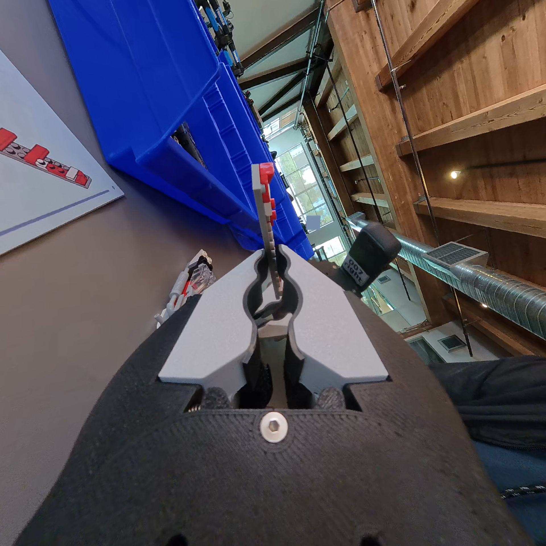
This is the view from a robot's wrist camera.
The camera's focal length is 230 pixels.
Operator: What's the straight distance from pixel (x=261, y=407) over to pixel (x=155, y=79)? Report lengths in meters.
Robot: About 0.264 m.
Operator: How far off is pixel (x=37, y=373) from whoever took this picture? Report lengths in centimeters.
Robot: Its depth is about 8.2 cm.
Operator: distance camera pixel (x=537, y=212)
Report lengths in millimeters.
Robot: Estimated at 2533 mm.
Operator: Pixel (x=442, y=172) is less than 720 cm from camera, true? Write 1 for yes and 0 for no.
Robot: 1
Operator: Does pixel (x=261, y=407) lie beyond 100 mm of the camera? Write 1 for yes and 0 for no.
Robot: 1
